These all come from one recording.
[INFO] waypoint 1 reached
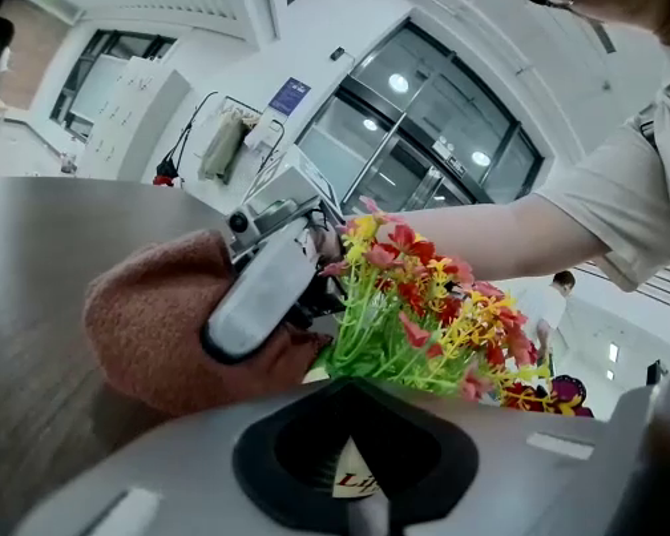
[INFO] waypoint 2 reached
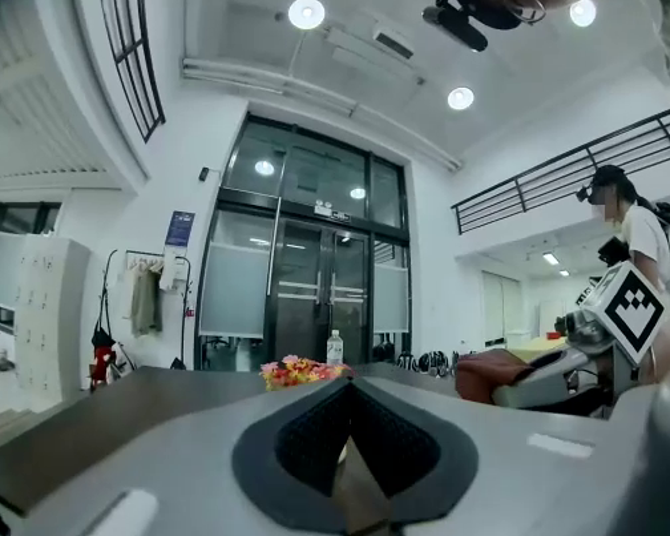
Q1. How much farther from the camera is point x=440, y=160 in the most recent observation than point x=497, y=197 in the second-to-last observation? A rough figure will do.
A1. 1.5 m.

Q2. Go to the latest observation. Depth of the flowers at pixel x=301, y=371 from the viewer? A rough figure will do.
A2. 0.3 m.

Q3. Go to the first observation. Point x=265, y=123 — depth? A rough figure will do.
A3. 1.7 m.

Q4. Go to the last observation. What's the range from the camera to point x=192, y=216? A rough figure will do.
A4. 2.2 m.

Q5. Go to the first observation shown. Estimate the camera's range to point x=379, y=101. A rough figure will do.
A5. 2.2 m.

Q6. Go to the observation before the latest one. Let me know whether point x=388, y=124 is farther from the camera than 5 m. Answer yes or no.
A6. No.

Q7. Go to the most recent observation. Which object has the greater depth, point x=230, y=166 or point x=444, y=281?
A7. Point x=444, y=281.

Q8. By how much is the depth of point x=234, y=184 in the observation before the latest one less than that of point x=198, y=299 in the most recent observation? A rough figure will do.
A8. 0.3 m.

